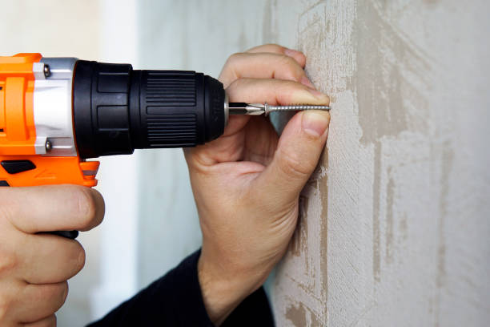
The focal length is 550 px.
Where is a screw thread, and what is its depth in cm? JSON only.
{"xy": [296, 107], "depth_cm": 30.6}
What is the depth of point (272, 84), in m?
0.322
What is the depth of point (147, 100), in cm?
30.4
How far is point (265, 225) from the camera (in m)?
0.355
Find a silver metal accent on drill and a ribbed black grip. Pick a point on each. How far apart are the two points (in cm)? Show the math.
Silver metal accent on drill: at (54, 106), depth: about 30.1 cm
Ribbed black grip: at (143, 109), depth: about 30.4 cm
Gap across the image: about 4.9 cm
Depth gap = 30.4 - 30.1 = 0.3 cm
Distance = sqrt(gap across the image^2 + depth gap^2) = sqrt(4.9^2 + 0.3^2) = 4.9 cm
